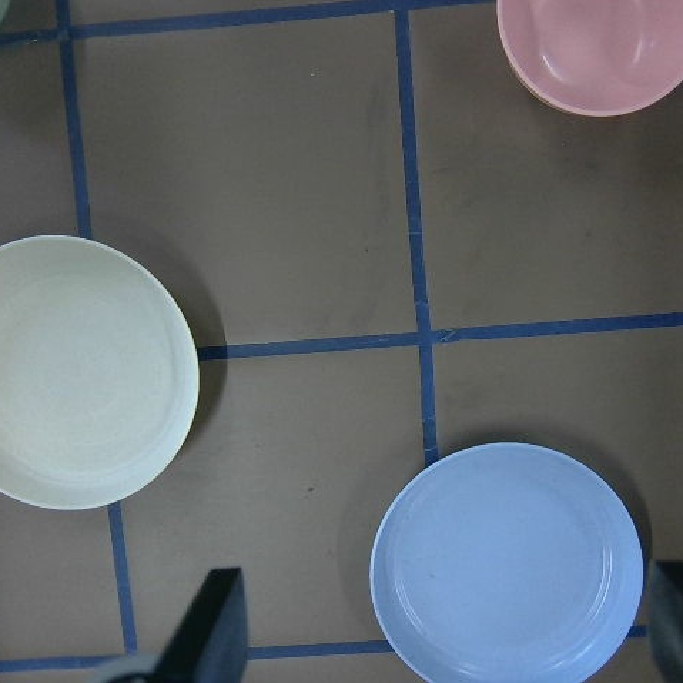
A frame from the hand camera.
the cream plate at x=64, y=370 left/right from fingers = 262 millimetres left
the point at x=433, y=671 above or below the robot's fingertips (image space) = below
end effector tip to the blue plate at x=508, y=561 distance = 375 millimetres
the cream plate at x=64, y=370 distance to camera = 499 millimetres
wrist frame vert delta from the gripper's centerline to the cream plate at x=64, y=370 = 5 millimetres up
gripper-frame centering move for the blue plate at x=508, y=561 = 75 millimetres right and 144 millimetres down
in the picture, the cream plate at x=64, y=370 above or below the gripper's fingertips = above
